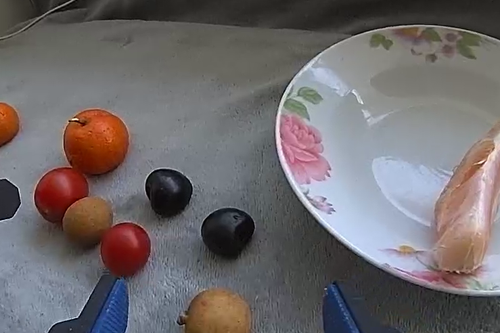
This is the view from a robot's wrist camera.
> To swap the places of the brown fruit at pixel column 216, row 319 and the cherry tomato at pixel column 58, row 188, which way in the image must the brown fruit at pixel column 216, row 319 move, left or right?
left
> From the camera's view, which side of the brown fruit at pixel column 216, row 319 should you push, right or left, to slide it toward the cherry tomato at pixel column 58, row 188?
right
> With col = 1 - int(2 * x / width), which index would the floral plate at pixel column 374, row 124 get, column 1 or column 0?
column 0
